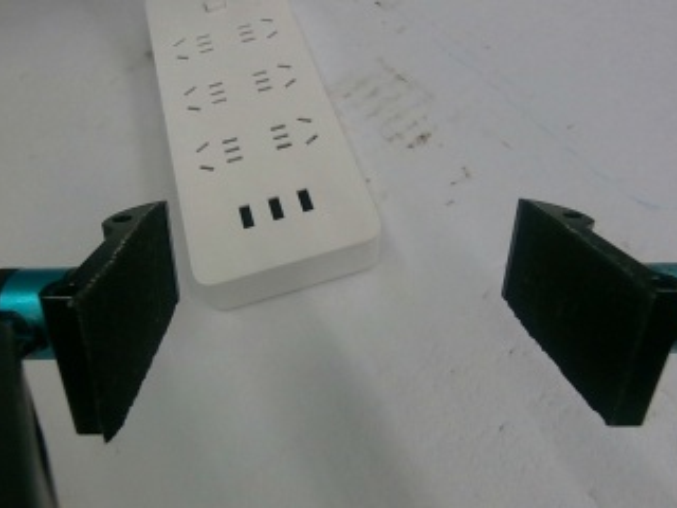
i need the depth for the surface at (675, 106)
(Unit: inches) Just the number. 10.7
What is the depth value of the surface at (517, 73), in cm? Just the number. 28.7
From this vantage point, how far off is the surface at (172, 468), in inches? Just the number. 7.3
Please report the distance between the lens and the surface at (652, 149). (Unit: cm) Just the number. 25.9
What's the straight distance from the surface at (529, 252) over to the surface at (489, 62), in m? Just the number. 0.229
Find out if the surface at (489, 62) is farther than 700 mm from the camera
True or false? false
